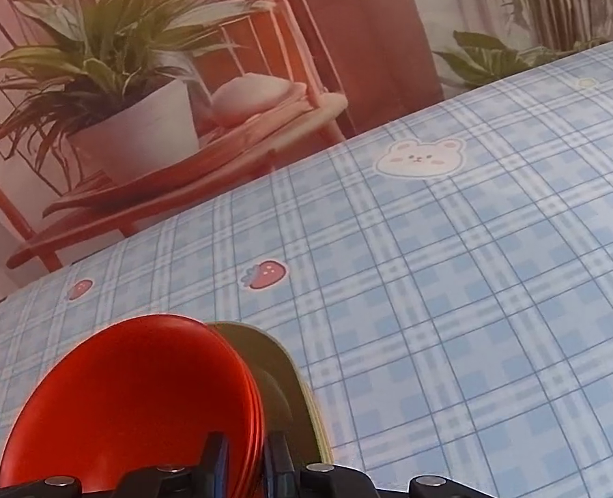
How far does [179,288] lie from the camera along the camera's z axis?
0.356 m

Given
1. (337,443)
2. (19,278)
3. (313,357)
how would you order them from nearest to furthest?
(337,443) → (313,357) → (19,278)

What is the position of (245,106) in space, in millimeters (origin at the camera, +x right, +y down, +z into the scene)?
(-64, -159, 551)

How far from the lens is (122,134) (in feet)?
1.747

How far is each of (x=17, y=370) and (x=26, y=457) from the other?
0.771ft

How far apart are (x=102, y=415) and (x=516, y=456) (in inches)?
6.83

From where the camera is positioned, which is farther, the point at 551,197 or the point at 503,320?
the point at 551,197

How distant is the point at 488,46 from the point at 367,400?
1.583 ft

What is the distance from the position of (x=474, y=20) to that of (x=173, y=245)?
1.389 ft

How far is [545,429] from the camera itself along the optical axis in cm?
19.3

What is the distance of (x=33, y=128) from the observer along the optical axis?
507 millimetres

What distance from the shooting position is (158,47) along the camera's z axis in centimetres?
48.4

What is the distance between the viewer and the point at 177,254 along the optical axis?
390mm

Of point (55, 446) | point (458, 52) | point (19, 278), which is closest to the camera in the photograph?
point (55, 446)

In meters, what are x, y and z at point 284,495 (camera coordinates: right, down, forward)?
(-0.003, 0.048, 0.091)

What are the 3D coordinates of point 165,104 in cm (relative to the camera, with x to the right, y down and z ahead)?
(-14.8, -16.0, 52.4)

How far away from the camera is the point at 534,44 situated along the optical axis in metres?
0.551

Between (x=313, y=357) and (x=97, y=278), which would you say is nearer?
(x=313, y=357)

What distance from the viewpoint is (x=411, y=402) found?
0.227 m

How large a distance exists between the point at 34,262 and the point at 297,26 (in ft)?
1.485

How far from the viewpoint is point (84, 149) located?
1.760 feet

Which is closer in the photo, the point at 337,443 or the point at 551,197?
the point at 337,443

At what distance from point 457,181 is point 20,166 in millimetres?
480
